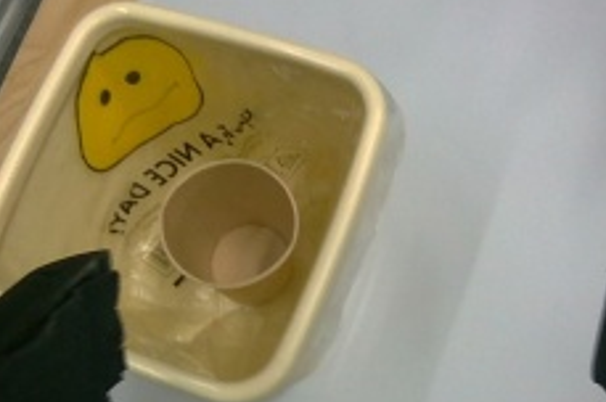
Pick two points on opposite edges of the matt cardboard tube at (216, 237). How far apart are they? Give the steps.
True size ≈ 7.9 cm
Edges: (184, 270), (276, 178)
Apparent size = √((276 − 184)² + (270 − 178)²) = 130 px
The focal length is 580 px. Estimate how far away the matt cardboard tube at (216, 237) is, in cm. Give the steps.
Depth = focal length × true size / apparent size = 580 × 7.9 / 130 = 35.2 cm
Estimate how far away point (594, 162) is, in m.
0.372
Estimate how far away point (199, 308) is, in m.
0.377
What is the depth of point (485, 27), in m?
0.402
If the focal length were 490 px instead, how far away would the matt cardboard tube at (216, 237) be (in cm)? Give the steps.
Depth = focal length × true size / apparent size = 490 × 7.9 / 130 = 29.8 cm
